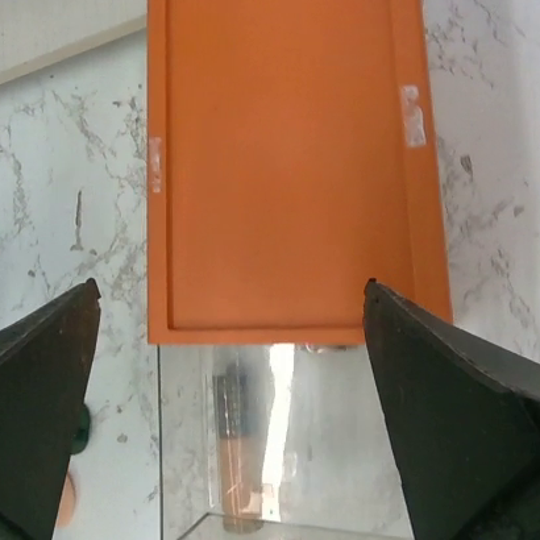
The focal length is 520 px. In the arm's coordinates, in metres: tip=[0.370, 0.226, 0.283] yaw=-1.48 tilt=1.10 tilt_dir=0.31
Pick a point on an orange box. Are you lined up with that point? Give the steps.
Orange box: pixel (295, 185)
Going straight down, the gripper lands at: (327, 308)
Error right in the picture ≈ -0.014 m
Error up in the picture ≈ 0.066 m
Picture right, in the arm's axes = (cos(yaw), sin(yaw)) = (cos(-1.48), sin(-1.48)) = (0.091, -0.996)
Picture up, in the arm's axes = (-sin(yaw), cos(yaw)) = (0.996, 0.091)
Move = error right × picture right + error up × picture up = -0.014 × (0.091, -0.996) + 0.066 × (0.996, 0.091) = (0.064, 0.020) m
New position = tip + move = (0.370, 0.226) + (0.064, 0.020) = (0.434, 0.246) m
Distance to move = √(0.064² + 0.020²) = 0.067 m
Lined up (within 0.02 m)? 0.067 ≥ 0.02, so no
